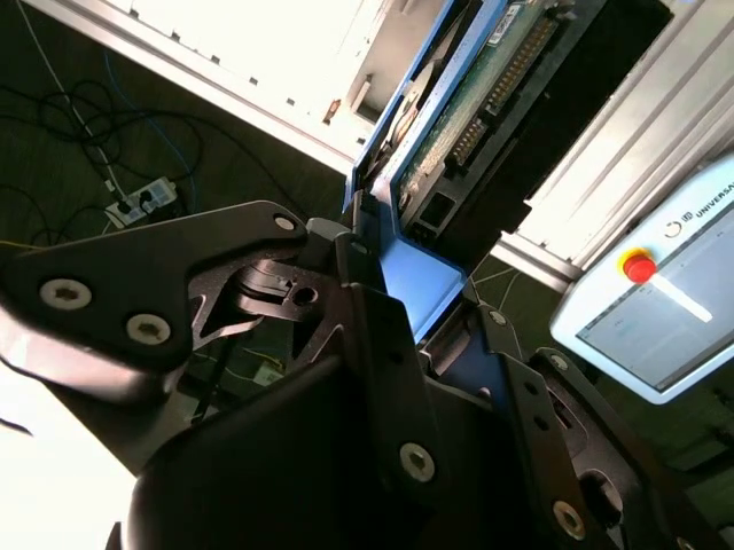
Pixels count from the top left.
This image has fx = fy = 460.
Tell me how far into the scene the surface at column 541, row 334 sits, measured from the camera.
1.647 metres
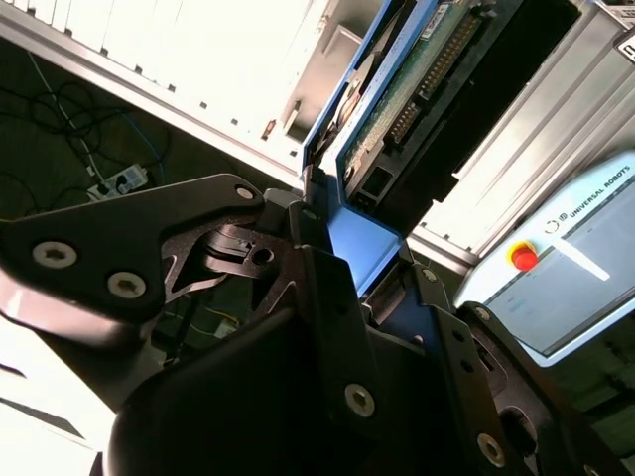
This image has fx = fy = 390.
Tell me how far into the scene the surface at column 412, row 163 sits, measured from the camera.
0.122 metres
